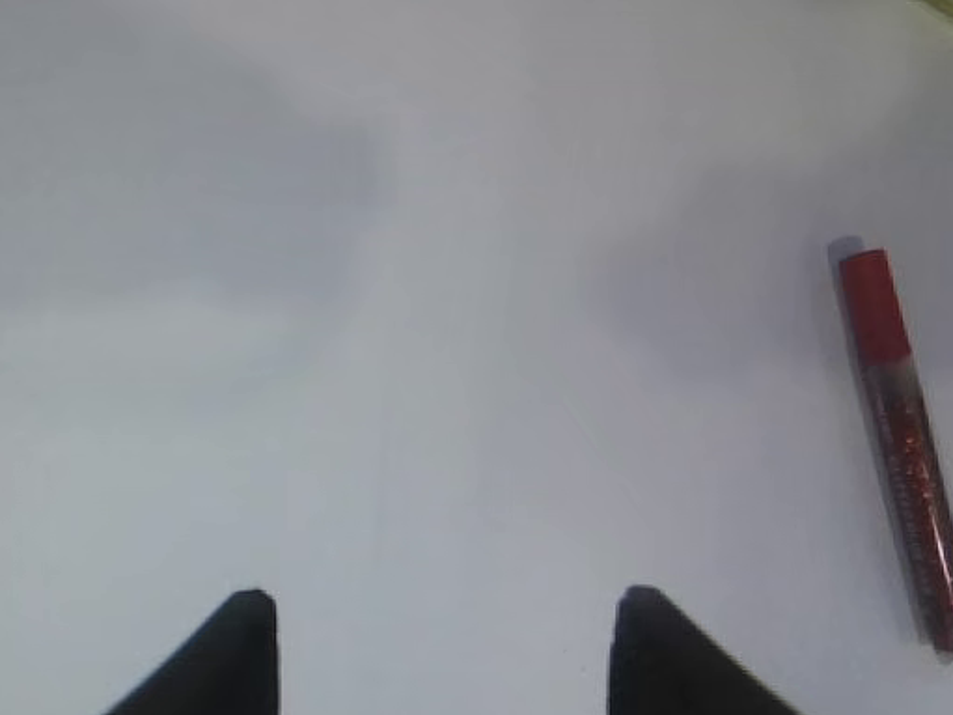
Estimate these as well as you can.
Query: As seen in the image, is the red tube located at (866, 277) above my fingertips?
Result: yes
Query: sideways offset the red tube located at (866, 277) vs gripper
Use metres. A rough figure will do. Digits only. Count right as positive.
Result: 0.12
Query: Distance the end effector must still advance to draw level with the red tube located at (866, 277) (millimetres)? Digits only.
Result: 164
